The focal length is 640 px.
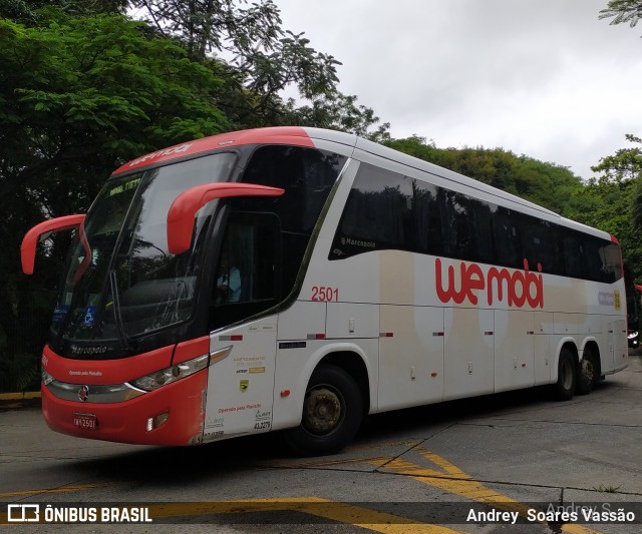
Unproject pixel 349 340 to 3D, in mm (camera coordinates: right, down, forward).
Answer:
(333, 853, 7473)

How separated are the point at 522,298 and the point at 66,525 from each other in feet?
28.4

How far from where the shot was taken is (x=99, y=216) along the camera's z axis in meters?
7.20

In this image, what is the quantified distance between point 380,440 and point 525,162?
6692 cm

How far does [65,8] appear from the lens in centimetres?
1612

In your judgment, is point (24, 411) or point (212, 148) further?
point (24, 411)

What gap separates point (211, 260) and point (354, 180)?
2401 millimetres

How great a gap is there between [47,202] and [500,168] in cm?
5343

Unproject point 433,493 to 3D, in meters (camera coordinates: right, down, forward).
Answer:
(0.98, 1.98, 5.59)

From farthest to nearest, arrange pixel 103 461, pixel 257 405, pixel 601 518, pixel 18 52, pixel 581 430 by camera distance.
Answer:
pixel 18 52 > pixel 581 430 > pixel 103 461 > pixel 257 405 > pixel 601 518

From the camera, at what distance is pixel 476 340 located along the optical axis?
996 centimetres

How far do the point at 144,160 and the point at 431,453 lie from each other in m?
4.78

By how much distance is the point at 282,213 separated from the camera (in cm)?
676

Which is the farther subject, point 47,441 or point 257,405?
point 47,441

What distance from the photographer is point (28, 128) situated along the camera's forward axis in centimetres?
1312

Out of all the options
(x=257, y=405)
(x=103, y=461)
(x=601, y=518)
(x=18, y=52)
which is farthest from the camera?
(x=18, y=52)

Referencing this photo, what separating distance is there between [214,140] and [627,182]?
102 feet

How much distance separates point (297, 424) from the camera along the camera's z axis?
6723 millimetres

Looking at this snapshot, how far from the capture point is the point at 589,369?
14.0 m

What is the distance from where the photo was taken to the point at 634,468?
6691mm

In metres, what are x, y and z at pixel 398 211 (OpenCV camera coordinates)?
(1.02, -0.72, 8.41)

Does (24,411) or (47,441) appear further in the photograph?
(24,411)

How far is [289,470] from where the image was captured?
6504mm
